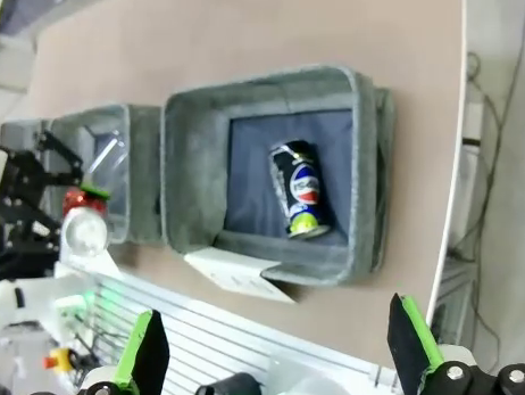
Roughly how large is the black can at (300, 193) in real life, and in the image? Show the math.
True size ≈ 11.6 cm
Edge pixels: (289, 141), (310, 237)
Apparent size = √((310 - 289)² + (237 - 141)²) = 98 px
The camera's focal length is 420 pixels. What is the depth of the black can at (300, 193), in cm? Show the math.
Distance from the camera = focal length × true size / apparent size = 420 × 11.6 / 98 = 49.7 cm
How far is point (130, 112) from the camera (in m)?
0.59
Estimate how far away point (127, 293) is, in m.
0.96
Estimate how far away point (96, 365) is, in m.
1.01
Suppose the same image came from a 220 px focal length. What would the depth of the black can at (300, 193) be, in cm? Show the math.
Distance from the camera = focal length × true size / apparent size = 220 × 11.6 / 98 = 26.0 cm
